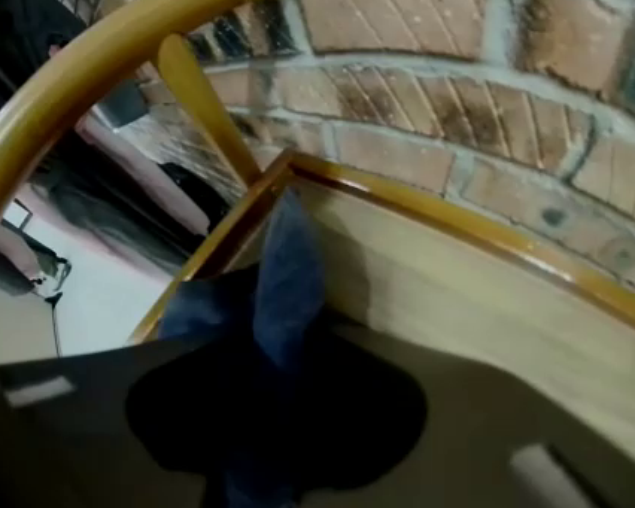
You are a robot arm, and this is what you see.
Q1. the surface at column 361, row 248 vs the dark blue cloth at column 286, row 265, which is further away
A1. the surface at column 361, row 248

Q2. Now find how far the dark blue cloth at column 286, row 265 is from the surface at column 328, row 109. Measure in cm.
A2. ~15.3 cm

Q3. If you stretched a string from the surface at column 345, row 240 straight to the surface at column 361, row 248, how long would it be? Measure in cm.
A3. ~1.1 cm

